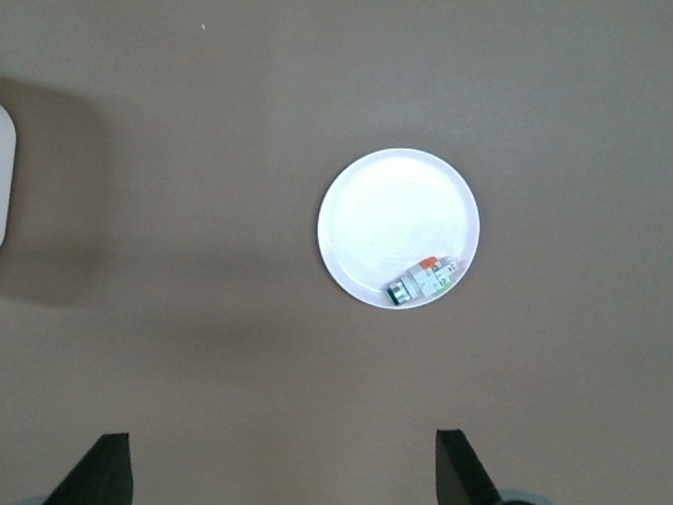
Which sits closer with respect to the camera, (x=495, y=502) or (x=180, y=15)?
(x=495, y=502)

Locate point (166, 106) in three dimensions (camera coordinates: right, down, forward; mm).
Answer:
(-195, -168, 586)

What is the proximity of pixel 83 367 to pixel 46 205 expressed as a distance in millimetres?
202

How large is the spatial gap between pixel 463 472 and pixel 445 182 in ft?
1.64

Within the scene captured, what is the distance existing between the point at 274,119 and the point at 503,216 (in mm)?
288

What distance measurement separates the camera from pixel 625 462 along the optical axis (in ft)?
2.15

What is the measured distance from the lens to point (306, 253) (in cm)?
61.3

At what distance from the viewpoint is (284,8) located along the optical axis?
0.57m

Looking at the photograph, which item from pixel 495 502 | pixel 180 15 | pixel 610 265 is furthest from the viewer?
pixel 610 265

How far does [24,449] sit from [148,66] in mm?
501

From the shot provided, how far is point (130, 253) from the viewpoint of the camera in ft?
2.00

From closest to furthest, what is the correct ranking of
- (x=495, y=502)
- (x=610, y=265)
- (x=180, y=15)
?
(x=495, y=502)
(x=180, y=15)
(x=610, y=265)

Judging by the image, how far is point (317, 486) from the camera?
65.4 cm

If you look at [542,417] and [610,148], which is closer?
[610,148]

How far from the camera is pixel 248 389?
2.080 ft

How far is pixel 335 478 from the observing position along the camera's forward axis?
0.65 meters

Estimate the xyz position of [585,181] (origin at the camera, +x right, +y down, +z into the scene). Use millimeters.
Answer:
(287, -82, 607)

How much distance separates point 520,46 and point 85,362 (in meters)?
0.63

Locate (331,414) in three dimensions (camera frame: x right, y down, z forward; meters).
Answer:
(-0.006, 0.200, 0.641)

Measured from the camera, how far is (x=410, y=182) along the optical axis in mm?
600

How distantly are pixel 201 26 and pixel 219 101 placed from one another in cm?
8.4

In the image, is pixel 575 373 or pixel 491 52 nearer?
pixel 491 52

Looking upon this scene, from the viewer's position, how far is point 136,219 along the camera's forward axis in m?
0.60
